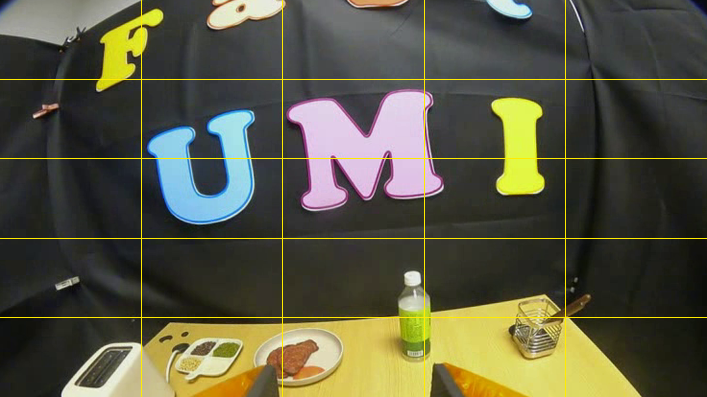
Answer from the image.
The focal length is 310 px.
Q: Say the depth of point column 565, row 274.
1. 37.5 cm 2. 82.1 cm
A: 2. 82.1 cm
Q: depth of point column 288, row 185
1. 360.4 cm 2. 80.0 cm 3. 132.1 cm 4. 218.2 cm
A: 2. 80.0 cm
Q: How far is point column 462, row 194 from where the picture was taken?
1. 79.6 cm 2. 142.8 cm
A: 1. 79.6 cm
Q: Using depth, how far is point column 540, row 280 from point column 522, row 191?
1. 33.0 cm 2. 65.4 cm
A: 1. 33.0 cm
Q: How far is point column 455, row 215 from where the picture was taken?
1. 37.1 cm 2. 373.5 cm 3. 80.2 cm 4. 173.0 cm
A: 3. 80.2 cm
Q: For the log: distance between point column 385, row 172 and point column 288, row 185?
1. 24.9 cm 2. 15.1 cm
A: 1. 24.9 cm
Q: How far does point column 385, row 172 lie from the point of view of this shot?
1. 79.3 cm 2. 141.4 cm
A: 1. 79.3 cm
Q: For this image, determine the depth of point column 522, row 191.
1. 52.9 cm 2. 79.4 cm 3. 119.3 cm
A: 2. 79.4 cm
